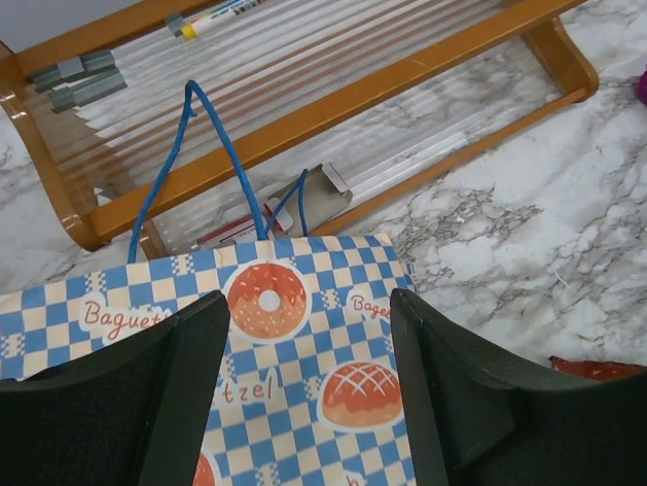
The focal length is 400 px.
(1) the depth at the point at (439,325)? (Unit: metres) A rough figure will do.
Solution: ~0.10 metres
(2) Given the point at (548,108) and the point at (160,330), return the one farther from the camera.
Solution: the point at (548,108)
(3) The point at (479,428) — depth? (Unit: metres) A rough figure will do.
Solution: ~0.06 metres
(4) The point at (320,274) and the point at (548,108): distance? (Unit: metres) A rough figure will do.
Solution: ~0.34 metres
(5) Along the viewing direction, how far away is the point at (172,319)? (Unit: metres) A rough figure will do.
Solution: ~0.11 metres
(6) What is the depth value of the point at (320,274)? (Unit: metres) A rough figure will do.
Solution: ~0.25 metres
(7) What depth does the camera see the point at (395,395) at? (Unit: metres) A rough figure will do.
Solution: ~0.24 metres
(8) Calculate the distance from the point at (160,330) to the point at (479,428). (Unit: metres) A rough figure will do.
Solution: ~0.08 metres
